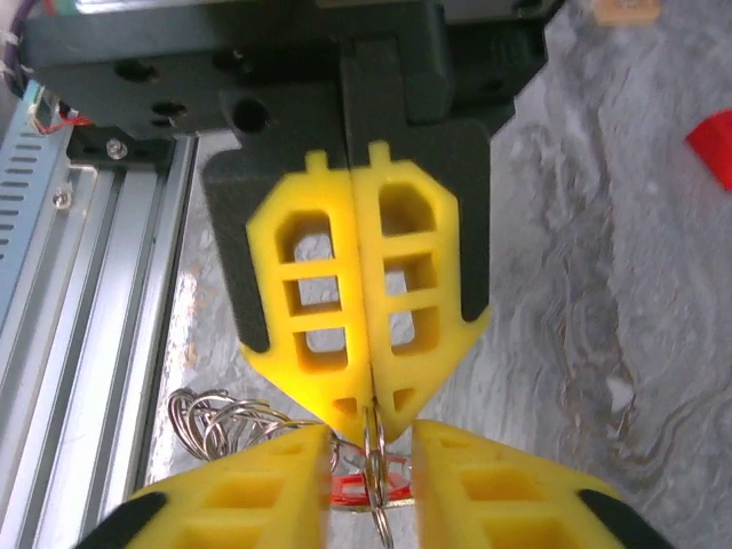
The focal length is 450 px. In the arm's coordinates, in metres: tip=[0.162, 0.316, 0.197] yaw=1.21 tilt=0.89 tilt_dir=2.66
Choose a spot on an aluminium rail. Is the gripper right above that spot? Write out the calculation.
Aluminium rail: pixel (69, 286)
Going straight down, the gripper lands at: (368, 446)
Offset right in the image ≈ -0.169 m
Offset up in the image ≈ 0.110 m
Image right, in the arm's axes = (cos(yaw), sin(yaw)) = (cos(1.21), sin(1.21)) = (0.353, 0.936)
Image up, in the arm's axes = (-sin(yaw), cos(yaw)) = (-0.936, 0.353)
Move = offset right · image right + offset up · image up = -0.169 · (0.353, 0.936) + 0.110 · (-0.936, 0.353) = (-0.163, -0.119) m
Target = tip + move = (0.162, 0.316) + (-0.163, -0.119) = (-0.001, 0.197) m
Distance to move = √((-0.163)² + (-0.119)²) = 0.202 m
Lined up (within 0.02 m)? 0.202 ≥ 0.02, so no
